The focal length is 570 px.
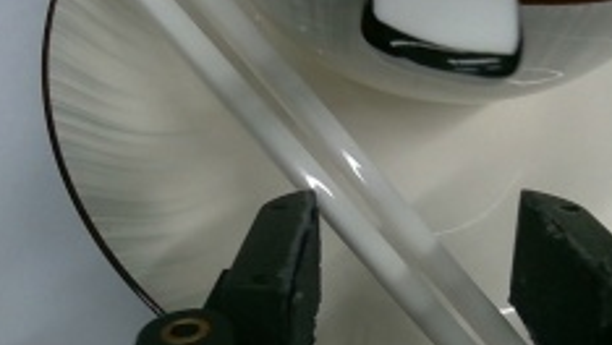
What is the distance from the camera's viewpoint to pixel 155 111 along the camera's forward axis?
14.4cm

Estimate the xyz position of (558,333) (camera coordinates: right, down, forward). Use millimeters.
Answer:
(36, 23, 76)

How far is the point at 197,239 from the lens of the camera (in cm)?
13.1

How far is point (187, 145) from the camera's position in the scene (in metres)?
0.143

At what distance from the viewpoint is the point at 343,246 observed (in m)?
0.129

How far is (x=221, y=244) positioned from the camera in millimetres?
133

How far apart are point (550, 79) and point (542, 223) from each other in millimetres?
40

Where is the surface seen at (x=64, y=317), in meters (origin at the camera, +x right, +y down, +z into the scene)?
(-0.055, 0.034, 0.135)

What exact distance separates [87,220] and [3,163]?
0.054 meters

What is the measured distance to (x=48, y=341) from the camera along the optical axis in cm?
13.2

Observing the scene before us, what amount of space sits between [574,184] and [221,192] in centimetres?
9.1

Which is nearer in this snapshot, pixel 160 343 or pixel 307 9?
pixel 160 343

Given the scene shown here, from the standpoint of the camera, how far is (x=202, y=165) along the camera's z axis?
0.141m

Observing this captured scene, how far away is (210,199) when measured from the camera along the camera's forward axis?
137 mm

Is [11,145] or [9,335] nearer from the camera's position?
[9,335]

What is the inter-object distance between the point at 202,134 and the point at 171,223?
0.026 meters
